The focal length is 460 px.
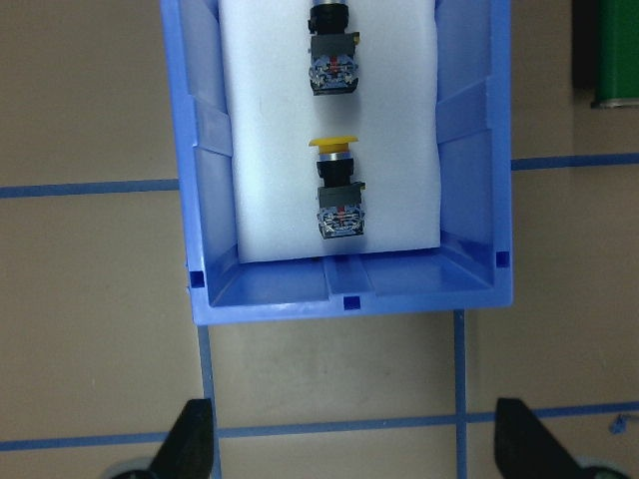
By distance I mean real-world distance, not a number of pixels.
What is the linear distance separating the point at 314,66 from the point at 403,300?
0.610ft

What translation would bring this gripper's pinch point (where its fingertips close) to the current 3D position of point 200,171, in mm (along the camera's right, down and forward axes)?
(-89, -101, 129)

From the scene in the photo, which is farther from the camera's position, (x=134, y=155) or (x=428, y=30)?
(x=134, y=155)

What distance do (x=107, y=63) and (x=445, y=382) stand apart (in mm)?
422

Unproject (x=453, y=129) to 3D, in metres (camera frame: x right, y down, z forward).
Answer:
(0.096, -0.082, 0.338)

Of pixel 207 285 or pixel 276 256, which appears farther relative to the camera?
pixel 276 256

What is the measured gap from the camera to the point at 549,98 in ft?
1.342

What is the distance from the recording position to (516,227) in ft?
1.399

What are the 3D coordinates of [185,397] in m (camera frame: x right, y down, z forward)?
(-0.130, 0.149, 0.441)

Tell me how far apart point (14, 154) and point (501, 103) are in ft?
1.311

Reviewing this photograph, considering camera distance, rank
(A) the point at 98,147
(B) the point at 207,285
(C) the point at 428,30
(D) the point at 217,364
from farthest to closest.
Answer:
(D) the point at 217,364 > (A) the point at 98,147 > (C) the point at 428,30 > (B) the point at 207,285

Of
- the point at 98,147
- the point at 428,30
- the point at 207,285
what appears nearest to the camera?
the point at 207,285

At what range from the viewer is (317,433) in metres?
0.450

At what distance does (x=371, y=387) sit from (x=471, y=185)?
0.227m

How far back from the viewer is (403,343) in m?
0.440

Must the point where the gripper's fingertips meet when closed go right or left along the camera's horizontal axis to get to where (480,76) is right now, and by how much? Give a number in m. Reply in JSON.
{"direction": "right", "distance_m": 0.087}

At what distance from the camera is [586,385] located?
0.451 m

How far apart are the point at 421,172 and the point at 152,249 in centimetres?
24.9

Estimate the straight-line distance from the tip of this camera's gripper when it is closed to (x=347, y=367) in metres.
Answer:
0.288

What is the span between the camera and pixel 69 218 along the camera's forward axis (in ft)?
1.362

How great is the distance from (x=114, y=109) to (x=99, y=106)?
0.043ft

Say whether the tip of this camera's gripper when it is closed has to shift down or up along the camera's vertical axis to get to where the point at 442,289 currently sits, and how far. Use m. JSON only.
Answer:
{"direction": "up", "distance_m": 0.026}

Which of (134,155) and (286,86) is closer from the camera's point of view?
(286,86)

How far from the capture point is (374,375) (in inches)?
17.45

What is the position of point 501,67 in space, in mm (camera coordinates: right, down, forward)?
(106, -103, 272)

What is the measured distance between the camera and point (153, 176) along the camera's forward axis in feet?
1.351

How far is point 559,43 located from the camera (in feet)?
1.318
